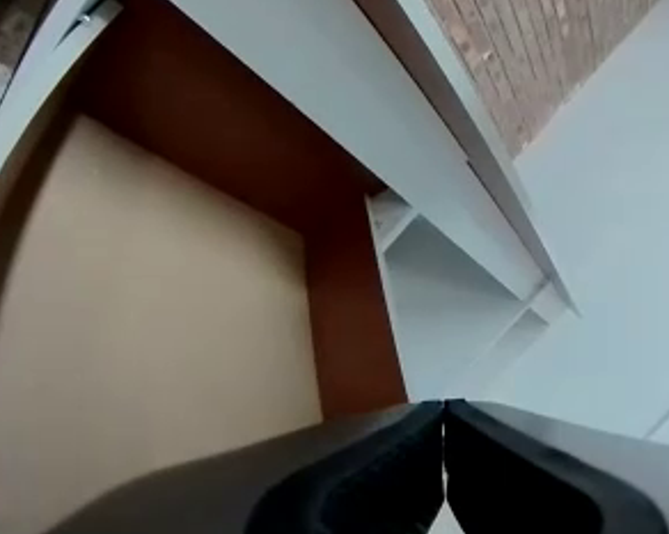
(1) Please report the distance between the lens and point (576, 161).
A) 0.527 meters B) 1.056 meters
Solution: B) 1.056 meters
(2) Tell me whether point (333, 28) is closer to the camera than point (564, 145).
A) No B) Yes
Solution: B) Yes
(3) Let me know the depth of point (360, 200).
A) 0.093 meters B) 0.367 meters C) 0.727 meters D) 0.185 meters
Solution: B) 0.367 meters
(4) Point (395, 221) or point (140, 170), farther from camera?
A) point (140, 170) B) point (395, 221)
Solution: B) point (395, 221)
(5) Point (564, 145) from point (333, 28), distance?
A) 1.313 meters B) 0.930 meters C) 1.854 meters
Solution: A) 1.313 meters
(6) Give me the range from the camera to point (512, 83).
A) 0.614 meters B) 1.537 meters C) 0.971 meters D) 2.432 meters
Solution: C) 0.971 meters
